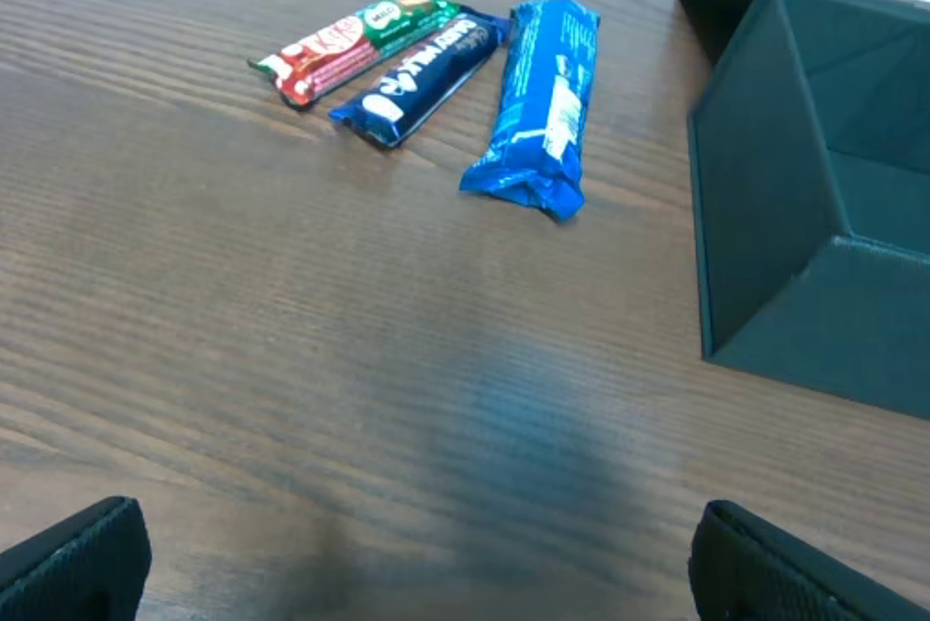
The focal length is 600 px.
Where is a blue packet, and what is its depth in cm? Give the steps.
Position in the image: (387, 110)
Endpoints: (409, 56), (444, 101)
Size in pixels = sqrt((444 - 409)^2 + (101 - 56)^2) = 57 px
Actual size: about 2.9 cm
Depth = focal length * actual size / size in pixels = 600 * 2.9 / 57 = 30.5 cm
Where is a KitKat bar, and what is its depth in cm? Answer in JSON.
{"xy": [313, 65], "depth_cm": 30.8}
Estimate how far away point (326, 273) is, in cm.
25.3
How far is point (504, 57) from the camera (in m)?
0.364
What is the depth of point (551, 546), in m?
0.200
